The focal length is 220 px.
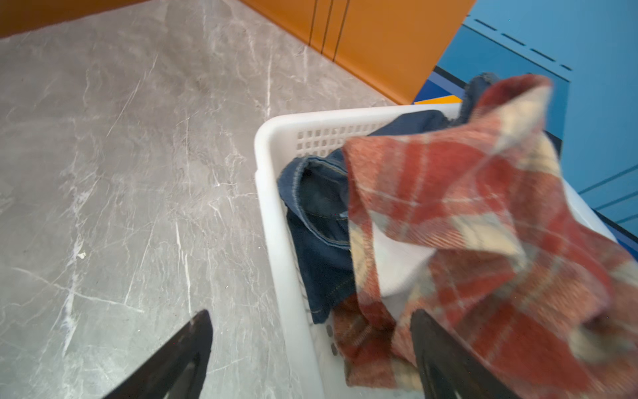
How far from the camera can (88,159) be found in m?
0.288

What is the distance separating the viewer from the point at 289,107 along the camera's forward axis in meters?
0.399

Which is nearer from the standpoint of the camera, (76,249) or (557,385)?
(557,385)

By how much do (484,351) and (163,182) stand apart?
1.164 ft

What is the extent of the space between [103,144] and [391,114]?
15.01 inches

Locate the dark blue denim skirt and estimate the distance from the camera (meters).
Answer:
(324, 241), 0.203 meters

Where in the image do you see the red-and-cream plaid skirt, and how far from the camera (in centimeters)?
(466, 193), 13.6 centimeters

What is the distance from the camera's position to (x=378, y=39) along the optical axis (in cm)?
44.3

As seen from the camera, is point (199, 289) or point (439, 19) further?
point (439, 19)

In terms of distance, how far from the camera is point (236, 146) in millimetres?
339

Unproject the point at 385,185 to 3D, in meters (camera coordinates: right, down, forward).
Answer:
(0.043, -0.004, 0.130)

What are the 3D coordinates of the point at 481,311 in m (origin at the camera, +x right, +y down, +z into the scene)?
(0.113, 0.074, 0.149)

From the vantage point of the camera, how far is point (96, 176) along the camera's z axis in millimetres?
280

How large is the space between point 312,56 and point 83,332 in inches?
21.06

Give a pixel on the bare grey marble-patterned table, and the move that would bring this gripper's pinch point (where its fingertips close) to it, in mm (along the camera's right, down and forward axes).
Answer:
[120, 173], offset (-244, -74, 193)

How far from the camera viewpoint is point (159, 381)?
63 mm

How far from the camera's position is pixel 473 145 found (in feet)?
0.415

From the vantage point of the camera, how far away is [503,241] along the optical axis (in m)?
0.139

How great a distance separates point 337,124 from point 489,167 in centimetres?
15.6

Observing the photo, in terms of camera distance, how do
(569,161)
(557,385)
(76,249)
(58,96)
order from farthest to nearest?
(569,161)
(58,96)
(76,249)
(557,385)
